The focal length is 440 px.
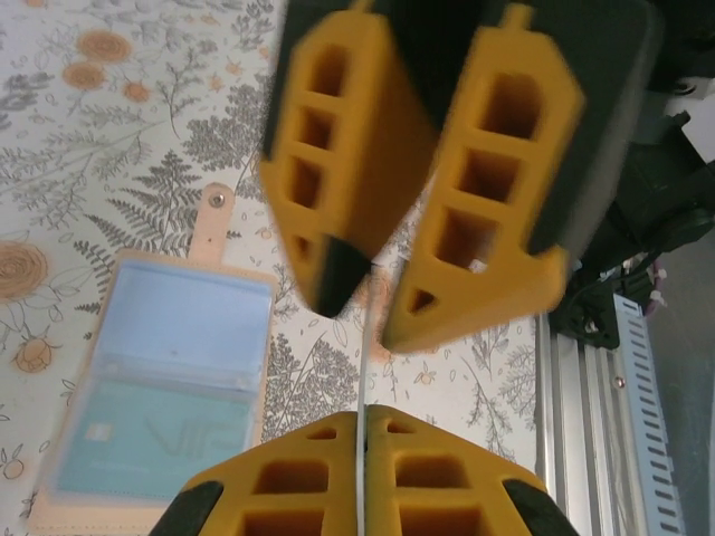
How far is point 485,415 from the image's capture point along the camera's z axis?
322 mm

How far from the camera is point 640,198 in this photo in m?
0.336

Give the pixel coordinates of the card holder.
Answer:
(156, 380)

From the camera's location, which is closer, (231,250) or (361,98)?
(361,98)

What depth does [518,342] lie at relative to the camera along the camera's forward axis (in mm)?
367

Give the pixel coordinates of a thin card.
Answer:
(361, 391)

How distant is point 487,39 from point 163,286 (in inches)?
10.08

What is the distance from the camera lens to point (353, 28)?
0.087 meters

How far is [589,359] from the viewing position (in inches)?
15.20

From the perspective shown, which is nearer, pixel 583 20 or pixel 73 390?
pixel 583 20

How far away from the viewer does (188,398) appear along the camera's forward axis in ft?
0.830

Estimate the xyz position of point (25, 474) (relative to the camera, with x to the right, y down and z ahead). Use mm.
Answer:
(-163, 102, 216)

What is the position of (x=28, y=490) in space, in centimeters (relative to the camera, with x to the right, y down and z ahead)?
(-15.9, 10.9, 21.4)

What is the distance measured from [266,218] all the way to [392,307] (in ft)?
0.876

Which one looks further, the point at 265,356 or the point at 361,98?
the point at 265,356

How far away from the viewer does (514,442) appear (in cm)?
32.0

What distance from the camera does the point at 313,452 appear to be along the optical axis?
7.2 cm

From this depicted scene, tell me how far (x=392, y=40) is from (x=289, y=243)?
4.8 cm

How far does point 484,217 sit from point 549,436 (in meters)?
0.318
